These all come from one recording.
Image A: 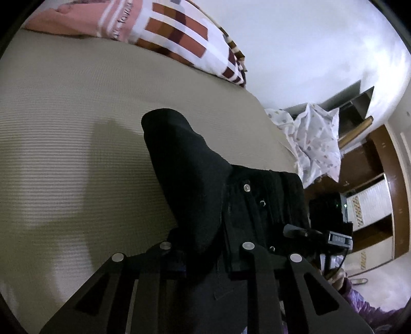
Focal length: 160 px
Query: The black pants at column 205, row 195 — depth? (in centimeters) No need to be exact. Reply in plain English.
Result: The depth is 11 centimeters.
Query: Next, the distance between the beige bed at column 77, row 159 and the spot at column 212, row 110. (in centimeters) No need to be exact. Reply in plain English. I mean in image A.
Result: Best guess: 29 centimeters.
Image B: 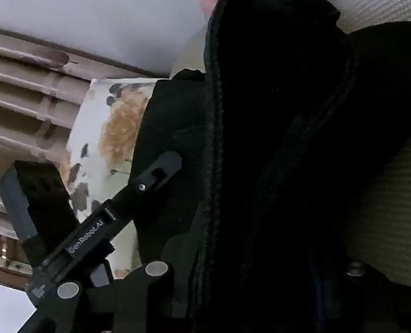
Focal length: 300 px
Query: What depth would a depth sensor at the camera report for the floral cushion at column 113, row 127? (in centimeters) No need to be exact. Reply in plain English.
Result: 73 centimeters.
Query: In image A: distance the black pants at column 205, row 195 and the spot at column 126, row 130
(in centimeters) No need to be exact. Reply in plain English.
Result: That's roughly 14 centimeters.
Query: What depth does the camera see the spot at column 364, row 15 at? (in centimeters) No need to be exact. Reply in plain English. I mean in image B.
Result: 15 centimeters, roughly.
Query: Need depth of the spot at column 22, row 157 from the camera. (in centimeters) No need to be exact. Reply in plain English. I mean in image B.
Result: Approximately 95 centimeters.
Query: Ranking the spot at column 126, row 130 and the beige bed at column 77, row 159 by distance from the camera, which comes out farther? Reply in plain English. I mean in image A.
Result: The spot at column 126, row 130 is deeper.
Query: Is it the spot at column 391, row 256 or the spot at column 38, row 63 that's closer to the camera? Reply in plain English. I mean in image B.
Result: That's the spot at column 391, row 256.
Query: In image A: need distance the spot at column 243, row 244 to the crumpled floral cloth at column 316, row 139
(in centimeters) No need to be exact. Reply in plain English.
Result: ~139 centimeters
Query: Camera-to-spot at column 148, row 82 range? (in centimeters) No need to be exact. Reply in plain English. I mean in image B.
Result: Looks like 74 centimeters.
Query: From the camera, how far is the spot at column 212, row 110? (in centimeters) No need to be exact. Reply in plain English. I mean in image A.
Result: I'd say 34 centimeters.
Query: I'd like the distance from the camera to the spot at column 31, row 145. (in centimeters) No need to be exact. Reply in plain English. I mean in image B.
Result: Maybe 92 centimeters.
